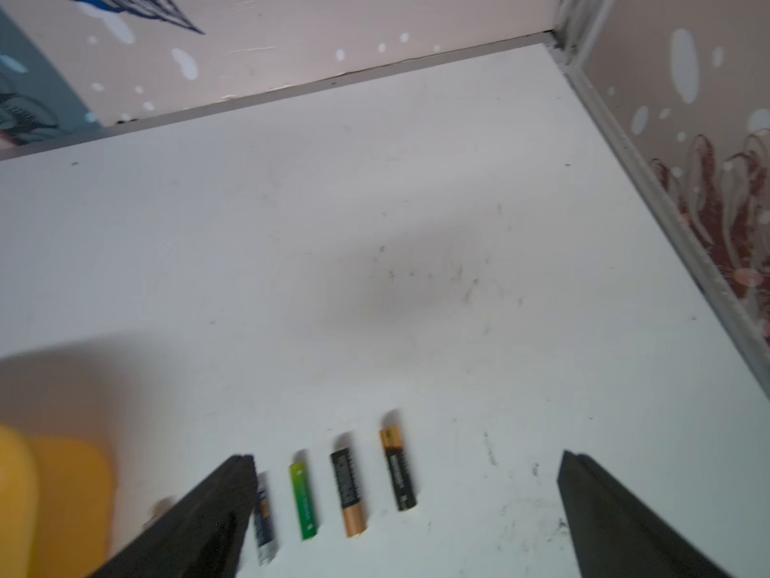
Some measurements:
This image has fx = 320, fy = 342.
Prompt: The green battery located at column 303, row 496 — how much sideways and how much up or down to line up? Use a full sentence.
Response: To aim the arm at the green battery located at column 303, row 496, jog it 6.7 centimetres left and 12.3 centimetres down.

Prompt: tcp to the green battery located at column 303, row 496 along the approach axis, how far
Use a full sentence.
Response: In the pointing direction, the distance still to close between the jaws and the green battery located at column 303, row 496 is 7.1 centimetres.

